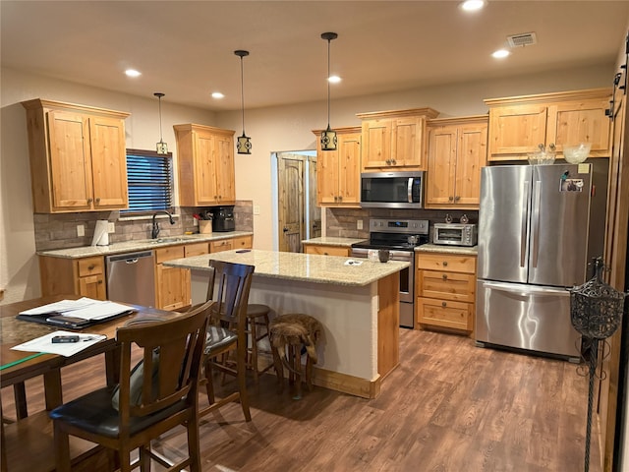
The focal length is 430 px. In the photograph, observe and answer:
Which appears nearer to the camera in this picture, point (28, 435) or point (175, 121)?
point (28, 435)

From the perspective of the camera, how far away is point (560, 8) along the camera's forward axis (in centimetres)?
286

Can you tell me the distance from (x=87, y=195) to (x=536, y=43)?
4480 mm

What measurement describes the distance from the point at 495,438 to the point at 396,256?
2337 millimetres

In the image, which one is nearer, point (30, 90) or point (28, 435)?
point (28, 435)

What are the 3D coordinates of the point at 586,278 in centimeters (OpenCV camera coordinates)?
(236, 37, 376)

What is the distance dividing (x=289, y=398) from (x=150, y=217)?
3.50 metres

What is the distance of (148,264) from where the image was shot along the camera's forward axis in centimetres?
491

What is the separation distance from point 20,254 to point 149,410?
3459 millimetres

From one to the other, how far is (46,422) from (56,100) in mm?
3552

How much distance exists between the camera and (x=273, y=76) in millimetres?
4512

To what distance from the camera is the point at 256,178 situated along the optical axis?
6.45 meters

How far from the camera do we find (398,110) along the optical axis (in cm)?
484

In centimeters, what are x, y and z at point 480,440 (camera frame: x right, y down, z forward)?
(101, 124, 264)

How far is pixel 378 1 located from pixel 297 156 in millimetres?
4341

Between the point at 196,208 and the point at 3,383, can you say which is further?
the point at 196,208

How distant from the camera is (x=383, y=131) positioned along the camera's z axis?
16.4 ft

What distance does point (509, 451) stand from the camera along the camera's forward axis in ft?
8.30

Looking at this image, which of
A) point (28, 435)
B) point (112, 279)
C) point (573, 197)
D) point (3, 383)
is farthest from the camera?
point (112, 279)

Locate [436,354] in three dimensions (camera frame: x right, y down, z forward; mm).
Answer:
(1142, 1105, 4047)

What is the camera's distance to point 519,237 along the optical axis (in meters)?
3.96

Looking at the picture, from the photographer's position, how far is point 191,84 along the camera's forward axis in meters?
4.79

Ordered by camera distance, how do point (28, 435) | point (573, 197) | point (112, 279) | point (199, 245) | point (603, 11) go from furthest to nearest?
point (199, 245)
point (112, 279)
point (573, 197)
point (603, 11)
point (28, 435)
